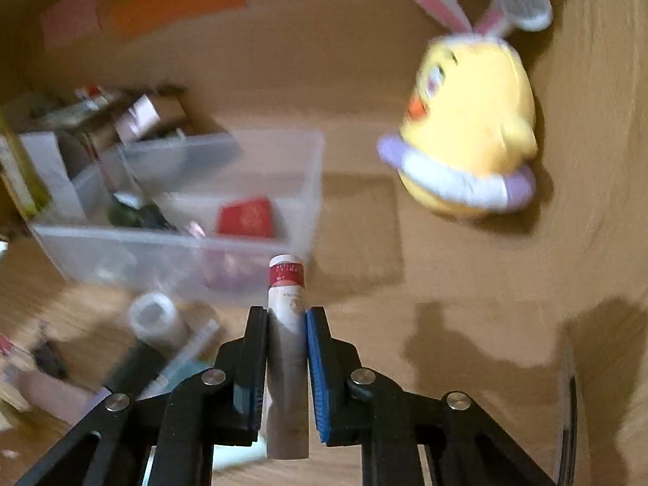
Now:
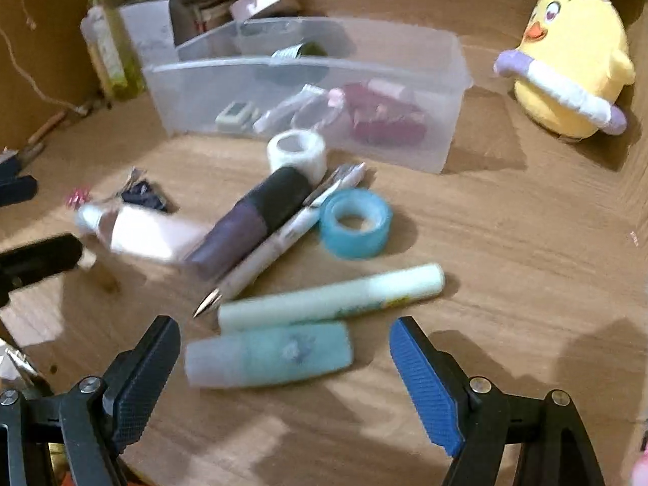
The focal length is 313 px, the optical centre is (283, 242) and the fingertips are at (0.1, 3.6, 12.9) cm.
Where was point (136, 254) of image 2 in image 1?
[47, 411]
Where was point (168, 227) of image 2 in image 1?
[65, 393]
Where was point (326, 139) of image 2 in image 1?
[182, 298]
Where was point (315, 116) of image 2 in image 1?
[171, 277]
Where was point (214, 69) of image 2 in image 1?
[82, 239]
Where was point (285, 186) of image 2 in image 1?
[140, 366]
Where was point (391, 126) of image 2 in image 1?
[240, 275]
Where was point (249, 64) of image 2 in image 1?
[105, 237]
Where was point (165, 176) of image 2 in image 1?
[65, 332]
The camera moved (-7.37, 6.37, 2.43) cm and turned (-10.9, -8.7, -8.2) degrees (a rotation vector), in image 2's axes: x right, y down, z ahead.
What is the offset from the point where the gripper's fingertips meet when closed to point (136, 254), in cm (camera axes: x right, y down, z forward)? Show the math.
Match in image 1: (47, 411)
Lens distortion: too large to triangulate
Depth by eye ~ 18.4 cm
Right of the camera ~ -9.3 cm
Down from the camera ~ 0.7 cm
Offset = (right, down, depth) - fingertips = (-9.3, 0.7, 18.4) - (0.1, 3.6, 12.9) = (-9.4, -2.9, 5.5) cm
Between the fingers? no
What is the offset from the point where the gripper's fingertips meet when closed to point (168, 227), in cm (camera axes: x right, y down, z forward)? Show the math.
Match in image 1: (65, 393)
Lens distortion: too large to triangulate
Depth by eye ~ 18.2 cm
Right of the camera ~ -7.0 cm
Down from the camera ~ -0.9 cm
Offset = (right, down, depth) - fingertips = (-7.0, -0.9, 18.2) - (0.1, 3.6, 12.9) = (-7.1, -4.5, 5.3) cm
Between the fingers? no
